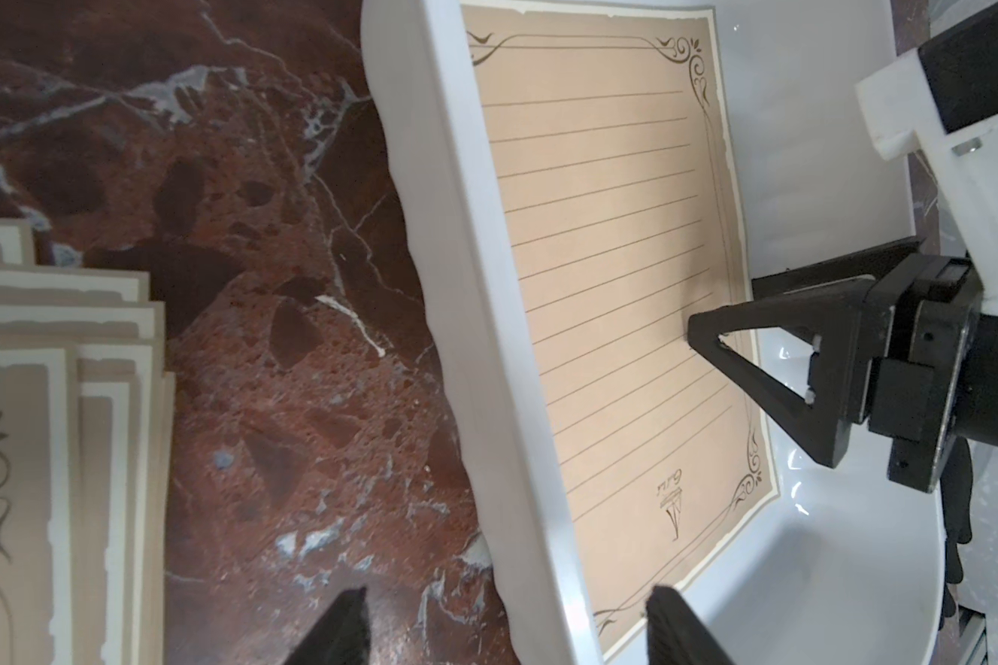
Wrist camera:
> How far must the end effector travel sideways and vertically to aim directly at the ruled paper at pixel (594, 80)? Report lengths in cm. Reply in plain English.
3.7 centimetres right and 7.9 centimetres up in the gripper's frame.
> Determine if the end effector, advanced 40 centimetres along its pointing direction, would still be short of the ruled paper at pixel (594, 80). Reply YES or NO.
NO
